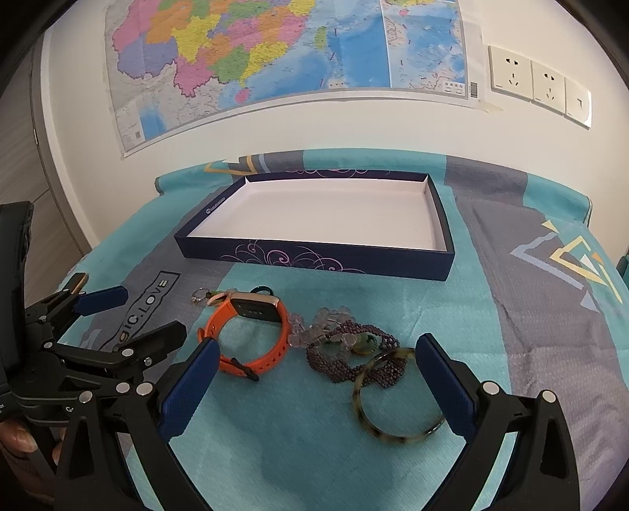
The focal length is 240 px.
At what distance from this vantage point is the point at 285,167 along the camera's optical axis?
1.396 ft

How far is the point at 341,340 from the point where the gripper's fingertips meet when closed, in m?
0.025

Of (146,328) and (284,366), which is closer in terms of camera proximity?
(284,366)

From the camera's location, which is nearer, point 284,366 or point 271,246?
point 284,366

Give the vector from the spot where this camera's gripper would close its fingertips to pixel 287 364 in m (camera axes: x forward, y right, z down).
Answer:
(0.027, -0.021, 0.027)

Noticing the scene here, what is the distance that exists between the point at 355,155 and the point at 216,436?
42.4cm

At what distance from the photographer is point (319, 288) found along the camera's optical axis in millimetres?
206

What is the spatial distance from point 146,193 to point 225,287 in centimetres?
65.5

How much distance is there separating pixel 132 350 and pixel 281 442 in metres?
0.098

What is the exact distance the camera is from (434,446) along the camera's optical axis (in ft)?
0.321

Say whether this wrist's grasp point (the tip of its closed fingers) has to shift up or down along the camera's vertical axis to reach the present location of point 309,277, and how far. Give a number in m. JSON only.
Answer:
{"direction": "up", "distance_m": 0.031}

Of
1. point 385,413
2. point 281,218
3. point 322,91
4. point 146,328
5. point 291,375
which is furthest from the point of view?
point 322,91

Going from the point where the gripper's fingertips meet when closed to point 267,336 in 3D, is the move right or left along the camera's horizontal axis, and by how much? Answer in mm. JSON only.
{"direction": "left", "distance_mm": 38}

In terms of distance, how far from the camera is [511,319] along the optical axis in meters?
0.147

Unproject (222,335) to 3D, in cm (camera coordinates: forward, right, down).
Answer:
(17.9, -7.5, 5.2)

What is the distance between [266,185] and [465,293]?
330 millimetres

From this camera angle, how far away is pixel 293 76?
32.3 cm

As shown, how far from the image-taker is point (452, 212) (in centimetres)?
27.1

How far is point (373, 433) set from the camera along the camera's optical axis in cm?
10.8

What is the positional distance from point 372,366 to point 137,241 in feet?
1.354

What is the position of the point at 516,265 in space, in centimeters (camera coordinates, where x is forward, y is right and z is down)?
(18.8, 21.0, -0.7)

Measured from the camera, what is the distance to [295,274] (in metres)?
0.223

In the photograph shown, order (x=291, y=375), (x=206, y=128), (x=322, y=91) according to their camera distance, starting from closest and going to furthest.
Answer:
(x=291, y=375) → (x=322, y=91) → (x=206, y=128)

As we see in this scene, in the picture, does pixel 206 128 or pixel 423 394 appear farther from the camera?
pixel 206 128

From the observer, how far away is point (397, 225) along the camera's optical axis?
262 millimetres

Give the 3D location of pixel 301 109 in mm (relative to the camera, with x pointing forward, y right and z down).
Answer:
(364, -26, -293)

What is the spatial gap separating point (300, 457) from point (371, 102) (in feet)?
1.504
